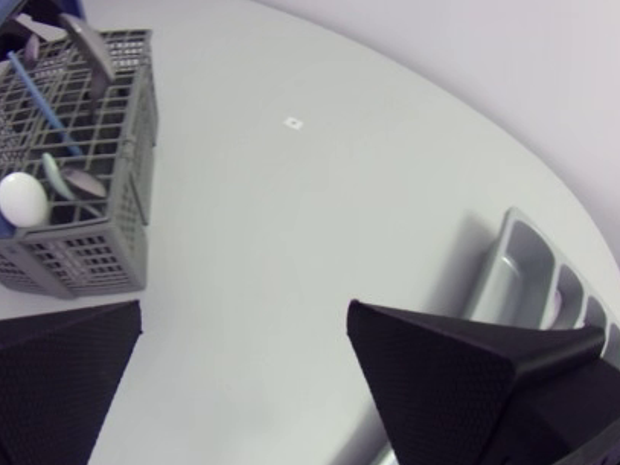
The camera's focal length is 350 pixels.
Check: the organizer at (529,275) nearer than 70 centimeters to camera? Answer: Yes
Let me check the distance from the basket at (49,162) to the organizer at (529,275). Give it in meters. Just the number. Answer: 0.456
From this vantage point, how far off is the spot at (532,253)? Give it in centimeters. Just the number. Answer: 34.2
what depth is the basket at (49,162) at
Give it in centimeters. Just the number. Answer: 14.1
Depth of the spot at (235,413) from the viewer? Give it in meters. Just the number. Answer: 0.236
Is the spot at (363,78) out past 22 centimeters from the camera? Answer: Yes
